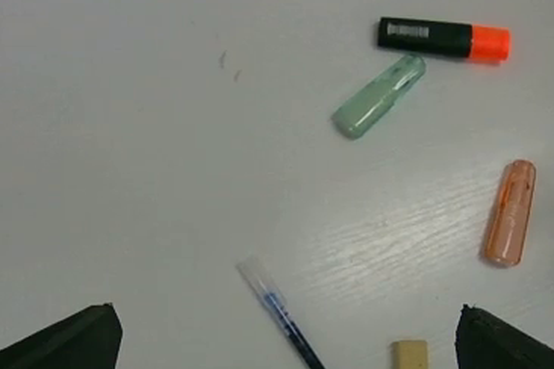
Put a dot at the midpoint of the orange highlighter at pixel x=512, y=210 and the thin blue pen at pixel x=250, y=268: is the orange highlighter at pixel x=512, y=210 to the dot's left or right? right
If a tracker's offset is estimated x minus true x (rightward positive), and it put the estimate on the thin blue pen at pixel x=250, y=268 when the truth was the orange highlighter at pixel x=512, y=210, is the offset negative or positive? negative
